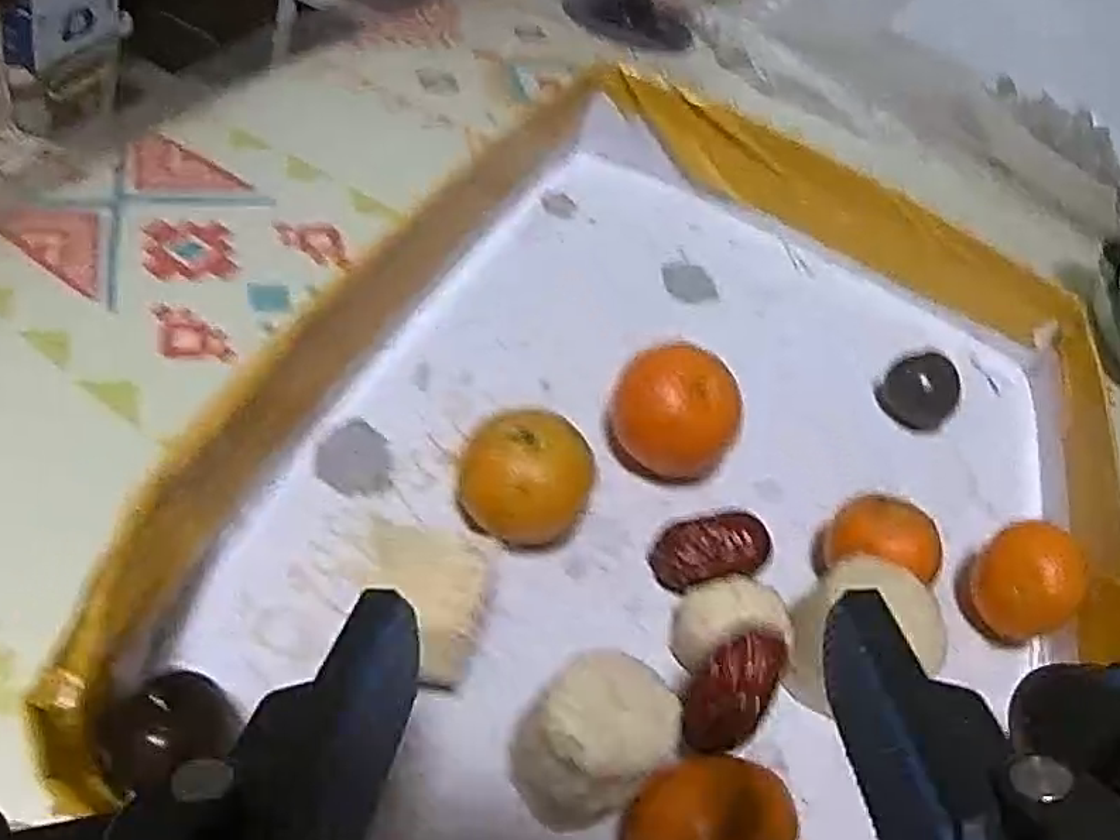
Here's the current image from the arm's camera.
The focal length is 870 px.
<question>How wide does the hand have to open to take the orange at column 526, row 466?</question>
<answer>About 1.3 inches.</answer>
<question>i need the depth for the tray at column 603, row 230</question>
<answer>About 12.7 inches.</answer>
